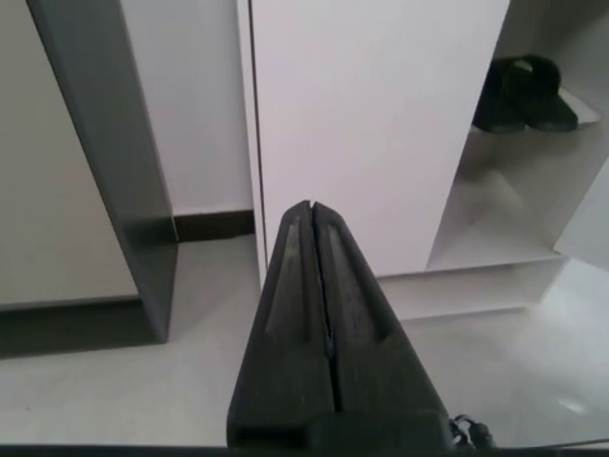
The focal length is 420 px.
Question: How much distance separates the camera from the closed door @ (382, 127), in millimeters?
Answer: about 454 mm

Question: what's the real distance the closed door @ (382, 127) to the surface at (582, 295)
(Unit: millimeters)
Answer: about 563 mm

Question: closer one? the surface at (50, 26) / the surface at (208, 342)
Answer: the surface at (50, 26)

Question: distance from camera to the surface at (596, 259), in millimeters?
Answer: about 622 mm

